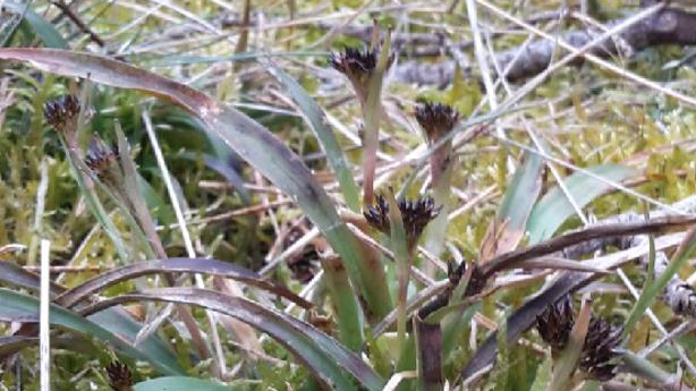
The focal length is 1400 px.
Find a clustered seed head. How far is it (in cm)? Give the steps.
Position in the image: (592, 345)
Edge pixels: (543, 311), (616, 367)
Size in pixels = √((616 - 543)² + (367 - 311)²) = 92 px
True size ≈ 1.7 cm
Distance = focal length · true size / size in pixels = 1400 · 1.7 / 92 = 25.9 cm
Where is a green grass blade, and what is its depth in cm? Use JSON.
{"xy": [296, 343], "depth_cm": 28.7}
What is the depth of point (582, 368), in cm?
26.4
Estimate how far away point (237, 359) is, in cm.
33.1
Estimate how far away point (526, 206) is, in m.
0.342
